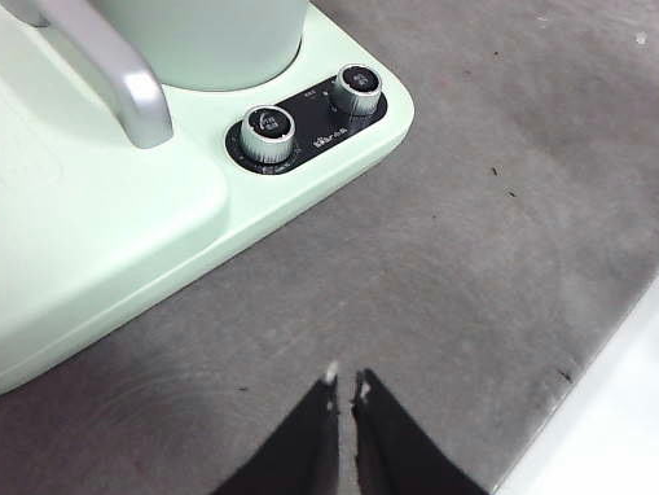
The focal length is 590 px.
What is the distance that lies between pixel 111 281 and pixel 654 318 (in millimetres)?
385

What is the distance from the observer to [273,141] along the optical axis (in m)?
0.361

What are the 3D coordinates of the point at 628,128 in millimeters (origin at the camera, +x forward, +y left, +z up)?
(571, -293, 116)

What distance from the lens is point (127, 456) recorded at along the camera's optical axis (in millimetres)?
315

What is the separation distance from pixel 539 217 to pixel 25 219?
0.371 metres

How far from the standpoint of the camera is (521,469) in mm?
354

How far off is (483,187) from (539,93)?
15.4 cm

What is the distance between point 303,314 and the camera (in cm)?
38.3

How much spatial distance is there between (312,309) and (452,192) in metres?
0.164

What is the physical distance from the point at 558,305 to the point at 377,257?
140mm

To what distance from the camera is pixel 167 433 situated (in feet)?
1.069

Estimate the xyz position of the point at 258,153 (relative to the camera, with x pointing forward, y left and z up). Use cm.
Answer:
(36.7, 4.4, 5.8)

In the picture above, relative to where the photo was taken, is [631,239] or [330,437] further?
[631,239]

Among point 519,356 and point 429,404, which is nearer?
point 429,404

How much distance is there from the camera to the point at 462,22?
611mm

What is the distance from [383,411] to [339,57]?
38.7 cm

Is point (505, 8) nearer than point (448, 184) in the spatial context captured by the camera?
No

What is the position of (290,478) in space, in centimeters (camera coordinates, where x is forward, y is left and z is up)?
(8.1, 0.5, -3.2)

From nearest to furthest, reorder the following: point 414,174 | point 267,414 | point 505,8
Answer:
point 267,414, point 414,174, point 505,8

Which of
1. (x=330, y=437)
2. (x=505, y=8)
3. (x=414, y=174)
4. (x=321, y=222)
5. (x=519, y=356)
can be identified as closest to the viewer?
(x=330, y=437)

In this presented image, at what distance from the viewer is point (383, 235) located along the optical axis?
0.434 metres

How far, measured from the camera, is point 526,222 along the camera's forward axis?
1.548ft

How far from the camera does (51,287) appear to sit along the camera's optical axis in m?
0.274
